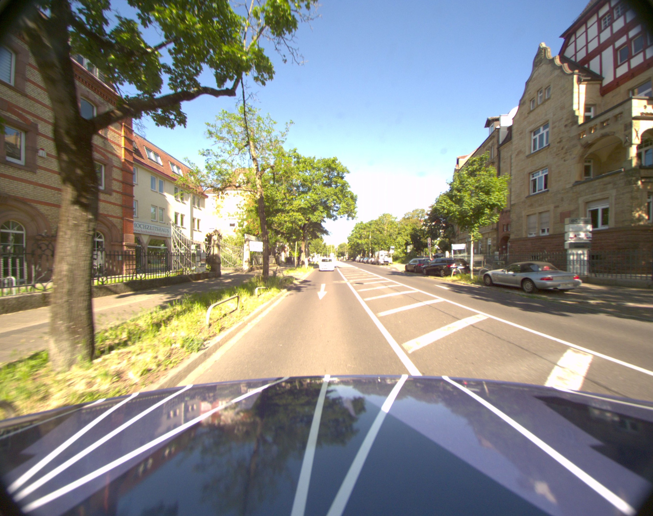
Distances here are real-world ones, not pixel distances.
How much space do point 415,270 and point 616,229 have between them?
12.8 m

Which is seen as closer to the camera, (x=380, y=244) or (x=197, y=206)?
(x=197, y=206)

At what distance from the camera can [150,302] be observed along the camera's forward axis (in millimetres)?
7095

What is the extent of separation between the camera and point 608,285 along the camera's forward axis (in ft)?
35.2

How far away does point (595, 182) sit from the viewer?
1462cm

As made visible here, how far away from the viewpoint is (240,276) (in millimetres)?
16083

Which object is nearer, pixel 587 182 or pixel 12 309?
pixel 12 309

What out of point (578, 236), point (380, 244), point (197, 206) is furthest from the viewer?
point (380, 244)

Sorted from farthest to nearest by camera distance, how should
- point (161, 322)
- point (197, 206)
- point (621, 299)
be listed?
point (197, 206) > point (621, 299) > point (161, 322)

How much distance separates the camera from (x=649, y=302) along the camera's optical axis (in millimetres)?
8401

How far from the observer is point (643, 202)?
510 inches

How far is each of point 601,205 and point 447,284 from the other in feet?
34.9

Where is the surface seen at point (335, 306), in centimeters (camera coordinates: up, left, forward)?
(-164, -27, 816)

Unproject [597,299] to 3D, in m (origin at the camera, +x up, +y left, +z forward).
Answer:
(-1.58, -10.90, 9.27)

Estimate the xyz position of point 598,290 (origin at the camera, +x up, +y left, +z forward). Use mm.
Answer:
(-1419, -13013, 11030)

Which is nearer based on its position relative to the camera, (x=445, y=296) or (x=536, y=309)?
(x=536, y=309)

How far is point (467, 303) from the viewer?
29.2 feet

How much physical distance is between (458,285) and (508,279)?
406 cm

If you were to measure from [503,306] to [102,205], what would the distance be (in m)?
20.5

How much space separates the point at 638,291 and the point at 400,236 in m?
47.1

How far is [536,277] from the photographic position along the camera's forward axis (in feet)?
31.5

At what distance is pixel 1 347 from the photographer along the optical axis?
361 cm

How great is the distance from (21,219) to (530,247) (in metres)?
31.7
